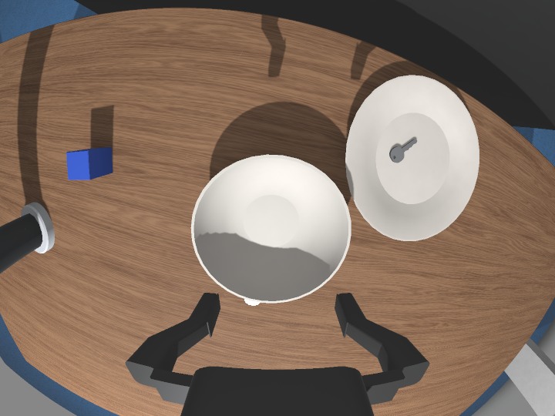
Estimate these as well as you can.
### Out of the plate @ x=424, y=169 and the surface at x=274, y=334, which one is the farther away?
the surface at x=274, y=334

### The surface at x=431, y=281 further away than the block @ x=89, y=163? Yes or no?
yes

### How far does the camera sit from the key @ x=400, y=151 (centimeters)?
26.0 cm

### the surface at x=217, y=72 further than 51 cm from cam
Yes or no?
no

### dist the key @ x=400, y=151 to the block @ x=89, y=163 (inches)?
14.3 in

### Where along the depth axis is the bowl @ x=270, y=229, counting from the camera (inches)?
11.3 in

